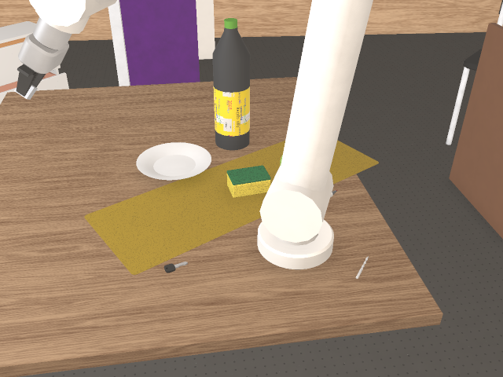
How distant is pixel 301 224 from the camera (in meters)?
0.889

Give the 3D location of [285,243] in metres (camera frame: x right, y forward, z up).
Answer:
(0.062, 0.945, -0.099)

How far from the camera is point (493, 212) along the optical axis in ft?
7.138

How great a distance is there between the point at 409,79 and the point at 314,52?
10.066 feet

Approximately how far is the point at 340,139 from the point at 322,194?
2013 millimetres

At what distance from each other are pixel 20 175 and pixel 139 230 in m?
0.370

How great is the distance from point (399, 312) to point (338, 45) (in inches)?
17.36

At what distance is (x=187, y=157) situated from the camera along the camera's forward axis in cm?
126.4

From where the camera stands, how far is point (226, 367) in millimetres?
1602

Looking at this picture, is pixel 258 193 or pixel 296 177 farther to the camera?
pixel 258 193

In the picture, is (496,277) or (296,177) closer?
(296,177)

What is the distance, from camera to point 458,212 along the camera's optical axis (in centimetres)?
229.0

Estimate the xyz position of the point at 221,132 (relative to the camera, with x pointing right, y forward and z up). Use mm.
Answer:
(-75, 1286, 139)

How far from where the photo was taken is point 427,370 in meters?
1.598

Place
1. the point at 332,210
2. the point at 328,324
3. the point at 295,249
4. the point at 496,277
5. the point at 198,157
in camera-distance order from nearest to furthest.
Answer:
1. the point at 328,324
2. the point at 295,249
3. the point at 332,210
4. the point at 198,157
5. the point at 496,277

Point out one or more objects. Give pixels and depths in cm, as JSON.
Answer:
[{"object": "bottle", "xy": [231, 89], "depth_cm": 121.4}, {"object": "sponge", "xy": [248, 181], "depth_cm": 111.3}]

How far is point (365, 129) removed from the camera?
9.677 feet

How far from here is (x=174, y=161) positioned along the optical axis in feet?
4.094
